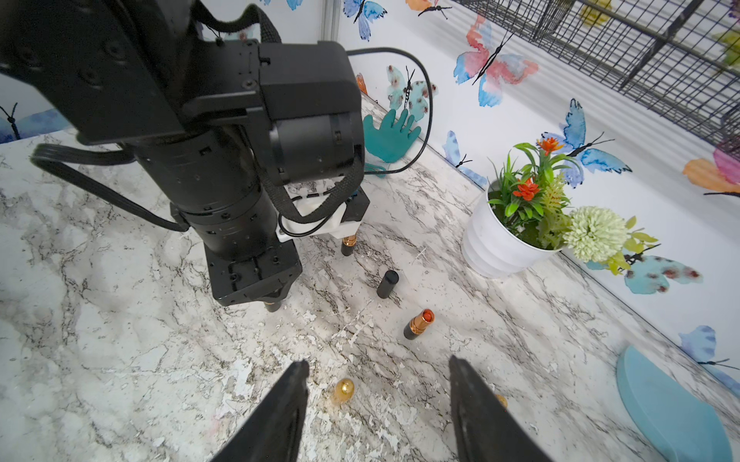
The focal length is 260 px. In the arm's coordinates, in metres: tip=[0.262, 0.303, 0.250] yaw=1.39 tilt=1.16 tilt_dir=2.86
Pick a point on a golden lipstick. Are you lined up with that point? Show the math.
Golden lipstick: pixel (344, 391)
Going straight down, the gripper lands at: (322, 426)
Error right in the image ≈ 0.011 m
Error up in the image ≈ 0.021 m
Image right, in the arm's axes = (cos(yaw), sin(yaw)) = (cos(1.39), sin(1.39)) = (0.180, 0.984)
Image up, in the arm's axes = (-sin(yaw), cos(yaw)) = (-0.984, 0.180)
Move = error right × image right + error up × image up = 0.011 × (0.180, 0.984) + 0.021 × (-0.984, 0.180) = (-0.019, 0.015) m
Target = tip + move = (0.262, 0.303) + (-0.019, 0.015) = (0.243, 0.318) m
Distance to move = √((-0.019)² + 0.015²) = 0.024 m
Lined up (within 0.02 m)? 0.024 ≥ 0.02, so no
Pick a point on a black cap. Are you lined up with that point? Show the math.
Black cap: pixel (387, 284)
Going straight down, the gripper lands at: (322, 426)
Error right in the image ≈ 0.063 m
Error up in the image ≈ 0.143 m
Image right, in the arm's axes = (cos(yaw), sin(yaw)) = (cos(1.39), sin(1.39)) = (0.180, 0.984)
Image up, in the arm's axes = (-sin(yaw), cos(yaw)) = (-0.984, 0.180)
Move = error right × image right + error up × image up = 0.063 × (0.180, 0.984) + 0.143 × (-0.984, 0.180) = (-0.129, 0.088) m
Target = tip + move = (0.262, 0.303) + (-0.129, 0.088) = (0.133, 0.391) m
Distance to move = √((-0.129)² + 0.088²) = 0.156 m
Lined up (within 0.02 m)? 0.156 ≥ 0.02, so no
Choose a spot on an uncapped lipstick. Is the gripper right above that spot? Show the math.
Uncapped lipstick: pixel (419, 324)
Going straight down, the gripper lands at: (322, 426)
Error right in the image ≈ 0.098 m
Error up in the image ≈ 0.093 m
Image right, in the arm's axes = (cos(yaw), sin(yaw)) = (cos(1.39), sin(1.39)) = (0.180, 0.984)
Image up, in the arm's axes = (-sin(yaw), cos(yaw)) = (-0.984, 0.180)
Move = error right × image right + error up × image up = 0.098 × (0.180, 0.984) + 0.093 × (-0.984, 0.180) = (-0.074, 0.113) m
Target = tip + move = (0.262, 0.303) + (-0.074, 0.113) = (0.188, 0.416) m
Distance to move = √((-0.074)² + 0.113²) = 0.135 m
Lined up (within 0.02 m)? 0.135 ≥ 0.02, so no
